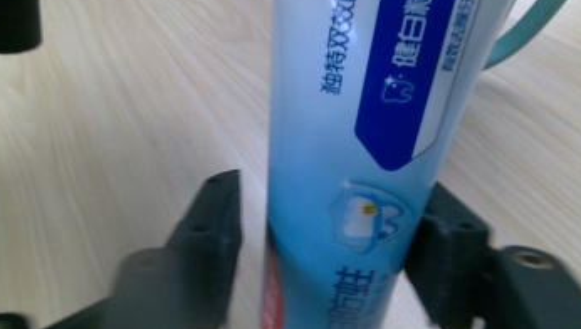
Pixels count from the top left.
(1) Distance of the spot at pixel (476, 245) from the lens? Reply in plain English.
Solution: In camera coordinates, the spot at pixel (476, 245) has a depth of 7.2 cm.
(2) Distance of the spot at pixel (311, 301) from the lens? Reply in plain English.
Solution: In camera coordinates, the spot at pixel (311, 301) has a depth of 8.4 cm.
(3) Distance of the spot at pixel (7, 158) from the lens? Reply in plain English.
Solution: In camera coordinates, the spot at pixel (7, 158) has a depth of 25.9 cm.
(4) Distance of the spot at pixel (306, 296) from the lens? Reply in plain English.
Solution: In camera coordinates, the spot at pixel (306, 296) has a depth of 8.4 cm.
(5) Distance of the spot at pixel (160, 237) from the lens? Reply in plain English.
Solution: In camera coordinates, the spot at pixel (160, 237) has a depth of 21.1 cm.
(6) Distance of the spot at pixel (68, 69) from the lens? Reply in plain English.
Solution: In camera coordinates, the spot at pixel (68, 69) has a depth of 31.5 cm.
